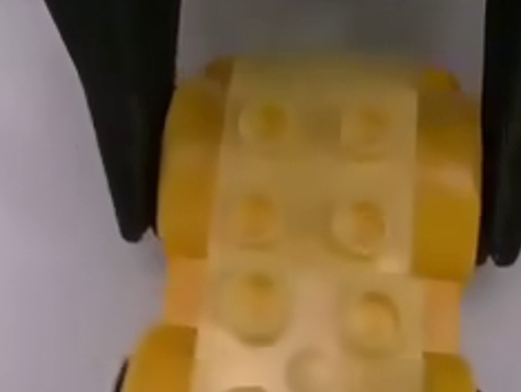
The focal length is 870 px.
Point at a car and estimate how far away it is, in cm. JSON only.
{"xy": [310, 312], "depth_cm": 13.1}
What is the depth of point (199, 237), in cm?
14.8
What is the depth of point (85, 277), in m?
0.176
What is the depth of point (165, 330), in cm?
14.1
